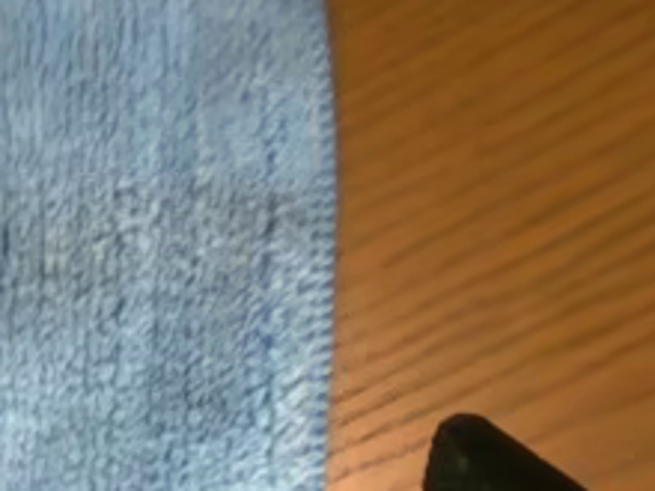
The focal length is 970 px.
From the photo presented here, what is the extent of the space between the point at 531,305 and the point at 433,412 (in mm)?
29

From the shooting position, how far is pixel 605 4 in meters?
0.20

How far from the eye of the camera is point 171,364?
198mm

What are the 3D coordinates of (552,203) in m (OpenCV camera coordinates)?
(0.042, -0.009, 0.202)

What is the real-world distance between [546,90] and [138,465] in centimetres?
11.0

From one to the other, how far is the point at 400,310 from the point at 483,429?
10.8cm

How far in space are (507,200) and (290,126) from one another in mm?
45

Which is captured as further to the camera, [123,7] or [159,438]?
[159,438]

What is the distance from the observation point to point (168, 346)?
197 millimetres

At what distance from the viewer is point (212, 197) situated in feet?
0.63

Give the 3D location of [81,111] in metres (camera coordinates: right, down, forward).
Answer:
(-0.048, -0.026, 0.184)

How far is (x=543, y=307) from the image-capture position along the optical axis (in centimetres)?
20.6

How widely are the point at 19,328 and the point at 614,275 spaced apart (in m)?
0.12

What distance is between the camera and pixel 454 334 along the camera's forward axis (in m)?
0.20

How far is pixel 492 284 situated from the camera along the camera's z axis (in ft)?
0.67

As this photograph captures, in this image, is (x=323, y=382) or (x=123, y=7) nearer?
(x=123, y=7)

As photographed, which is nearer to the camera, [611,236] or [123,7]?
[123,7]

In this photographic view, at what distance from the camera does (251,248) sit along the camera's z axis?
19.5 centimetres

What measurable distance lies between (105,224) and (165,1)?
0.150 ft

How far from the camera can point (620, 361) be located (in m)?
0.21

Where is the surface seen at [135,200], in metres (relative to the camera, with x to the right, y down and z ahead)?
(-0.038, -0.009, 0.190)
